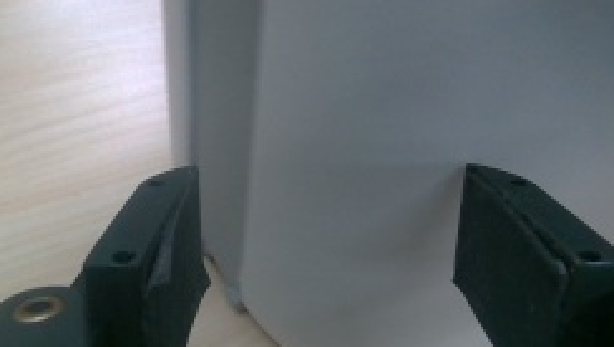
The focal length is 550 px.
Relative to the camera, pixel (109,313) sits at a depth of 7 centimeters.
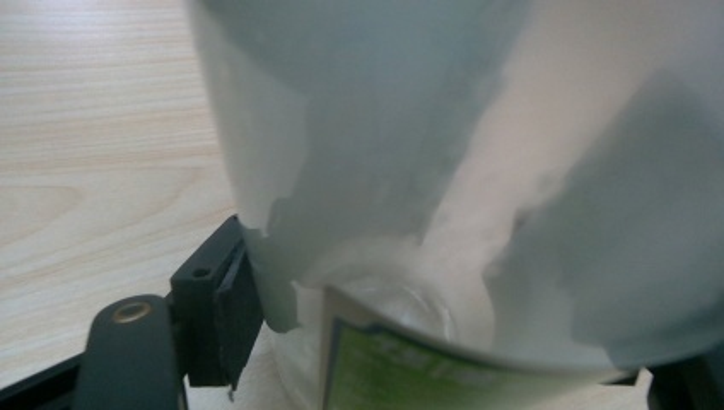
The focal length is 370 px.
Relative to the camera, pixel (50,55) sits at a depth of 18 centimeters.
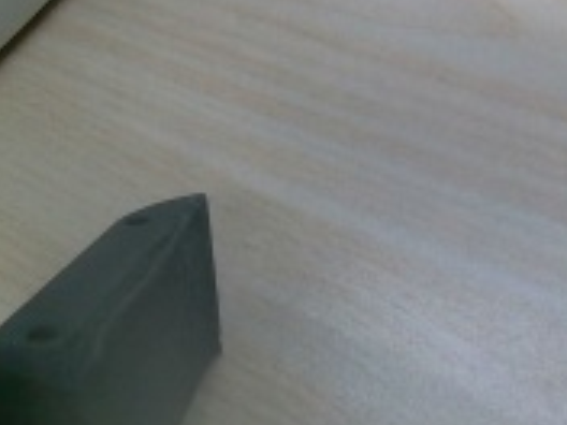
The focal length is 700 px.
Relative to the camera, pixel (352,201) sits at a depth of 12 centimeters.
